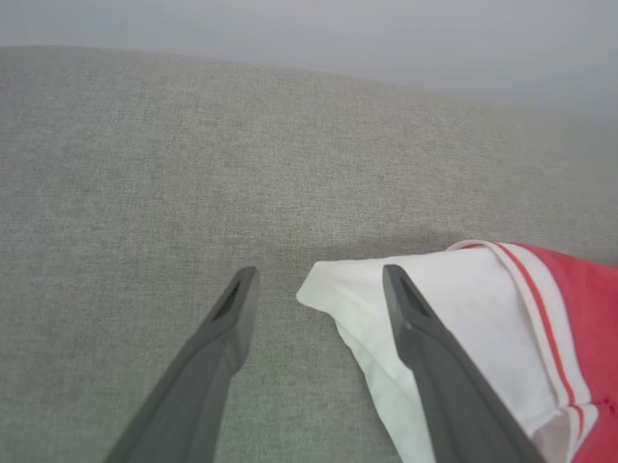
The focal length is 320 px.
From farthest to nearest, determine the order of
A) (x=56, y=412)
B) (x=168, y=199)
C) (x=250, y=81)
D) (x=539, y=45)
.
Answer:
(x=539, y=45)
(x=250, y=81)
(x=168, y=199)
(x=56, y=412)

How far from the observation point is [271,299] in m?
0.18

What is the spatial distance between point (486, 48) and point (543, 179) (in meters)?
0.20

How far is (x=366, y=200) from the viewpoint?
8.12 inches

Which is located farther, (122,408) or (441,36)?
(441,36)

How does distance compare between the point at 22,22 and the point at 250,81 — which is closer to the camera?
the point at 250,81

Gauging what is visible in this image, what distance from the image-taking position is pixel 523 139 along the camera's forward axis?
0.838 ft

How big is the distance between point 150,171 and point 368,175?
14.2cm

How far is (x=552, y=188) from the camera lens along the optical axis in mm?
233

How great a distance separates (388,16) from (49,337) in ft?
1.26

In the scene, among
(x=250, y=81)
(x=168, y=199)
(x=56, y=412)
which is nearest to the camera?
(x=56, y=412)

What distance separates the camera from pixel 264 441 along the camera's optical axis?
154mm

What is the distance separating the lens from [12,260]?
0.17 meters

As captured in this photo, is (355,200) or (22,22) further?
(22,22)

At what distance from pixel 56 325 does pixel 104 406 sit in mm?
49

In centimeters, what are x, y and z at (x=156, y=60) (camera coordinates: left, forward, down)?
(12.0, 24.6, -13.5)

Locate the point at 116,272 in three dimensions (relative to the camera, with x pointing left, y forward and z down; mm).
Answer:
(105, 176, 23)

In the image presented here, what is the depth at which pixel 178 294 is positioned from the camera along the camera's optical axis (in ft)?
0.57

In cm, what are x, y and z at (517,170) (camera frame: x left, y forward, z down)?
(-16.4, 23.6, -4.8)

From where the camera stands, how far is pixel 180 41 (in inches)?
13.91

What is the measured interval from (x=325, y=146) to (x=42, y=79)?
212 millimetres

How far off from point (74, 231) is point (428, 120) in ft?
0.84

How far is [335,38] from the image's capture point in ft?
1.12
